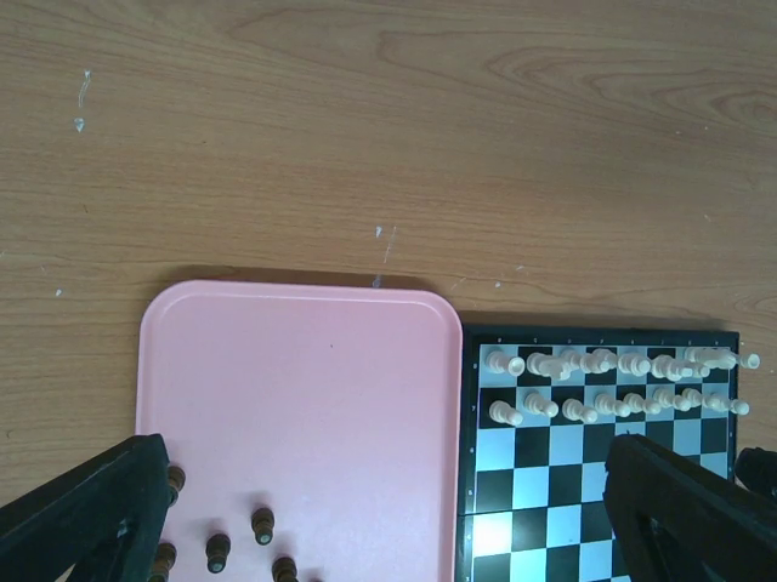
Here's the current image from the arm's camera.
Operator: From the tips of the fingers, how far forward along the approach axis is the black-and-white checked chessboard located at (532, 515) (mm)? No need to be exact.
Robot: 191 mm
Operator: How far left/right must the TCP travel to sit in line with the dark brown pawn located at (262, 520) (mm)? No need to be exact.
Robot: Left 82 mm
Operator: Quick one: fingertip distance to the pink tray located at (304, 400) (mm)? No need to be exact.
Robot: 248 mm
Operator: Which way and how far, horizontally and vertically, to line the fingers up with the black-and-white checked chessboard (mm)? No need to be exact.
Robot: Right 114 mm, down 242 mm
Operator: how far forward along the gripper's pointing direction is the dark brown pawn located at (262, 520) relative to the finger tips
Report lengths in mm. No need to be exact.
Robot: 147 mm
Operator: To aim straight at the dark brown pawn located at (262, 520), how far up or down in the gripper frame should the gripper travel (mm)? No need to be exact.
Robot: Down 196 mm
